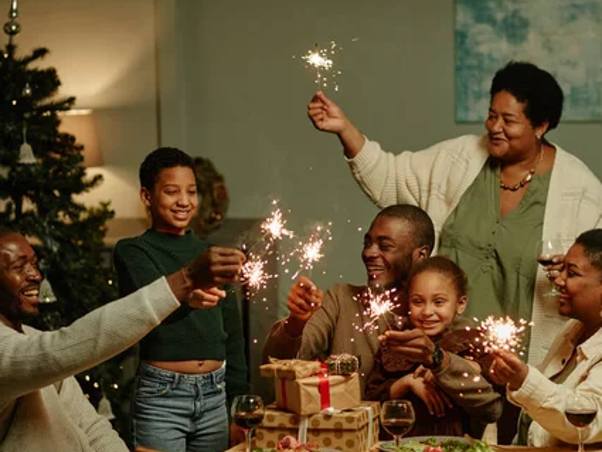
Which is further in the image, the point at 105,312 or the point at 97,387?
the point at 97,387

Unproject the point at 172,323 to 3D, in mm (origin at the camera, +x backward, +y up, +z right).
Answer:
(-3248, -292, -384)

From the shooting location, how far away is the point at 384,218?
3.32 meters

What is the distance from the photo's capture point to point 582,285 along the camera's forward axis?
2.94 metres

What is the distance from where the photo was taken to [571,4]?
6.08 metres

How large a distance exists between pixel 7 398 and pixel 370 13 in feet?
13.7

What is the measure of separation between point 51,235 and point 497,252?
211 cm

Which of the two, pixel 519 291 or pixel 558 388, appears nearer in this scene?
pixel 558 388

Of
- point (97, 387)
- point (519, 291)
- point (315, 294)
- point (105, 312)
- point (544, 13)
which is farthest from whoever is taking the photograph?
point (544, 13)

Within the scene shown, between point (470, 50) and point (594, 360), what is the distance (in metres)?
3.62

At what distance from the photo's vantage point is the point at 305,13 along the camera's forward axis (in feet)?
20.7

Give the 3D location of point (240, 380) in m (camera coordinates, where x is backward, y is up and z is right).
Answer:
(-3.47, -0.49, -0.19)

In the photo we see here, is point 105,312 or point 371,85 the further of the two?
point 371,85

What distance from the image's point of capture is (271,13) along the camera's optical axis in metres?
6.34

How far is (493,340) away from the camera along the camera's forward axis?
319cm

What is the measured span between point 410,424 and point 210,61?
4.23 metres

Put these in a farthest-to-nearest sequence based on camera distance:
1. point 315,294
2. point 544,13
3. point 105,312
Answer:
point 544,13, point 315,294, point 105,312

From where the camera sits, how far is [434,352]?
9.33 ft

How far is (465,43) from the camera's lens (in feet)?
20.2

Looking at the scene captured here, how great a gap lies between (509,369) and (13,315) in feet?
4.07

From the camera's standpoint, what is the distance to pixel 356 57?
6.28m

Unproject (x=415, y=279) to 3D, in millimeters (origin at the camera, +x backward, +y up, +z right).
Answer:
(-3130, -156, 332)

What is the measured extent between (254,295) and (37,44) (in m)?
1.98
